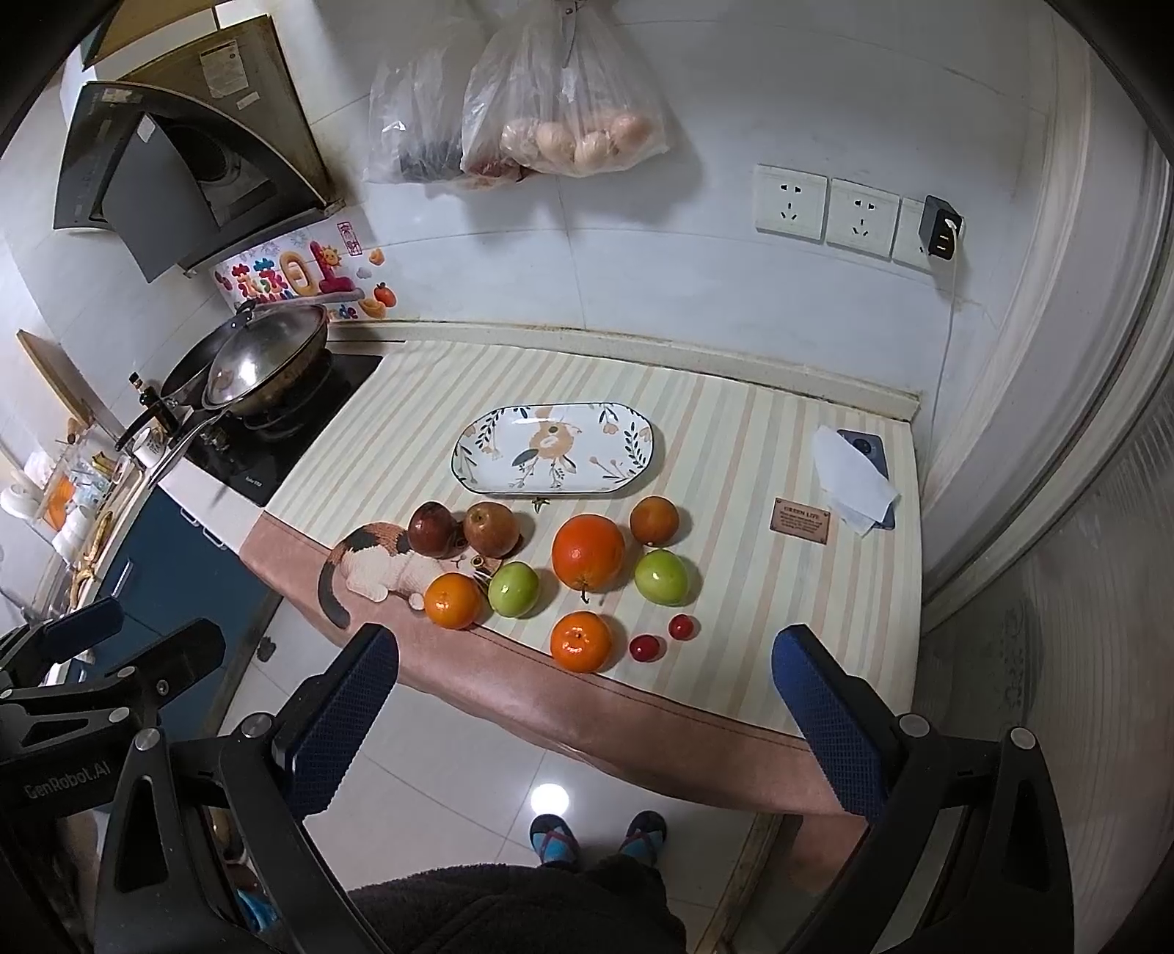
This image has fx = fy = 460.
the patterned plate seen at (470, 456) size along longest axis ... 28.2 centimetres
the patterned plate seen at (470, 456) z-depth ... 62.4 centimetres
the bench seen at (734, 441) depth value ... 58.8 centimetres
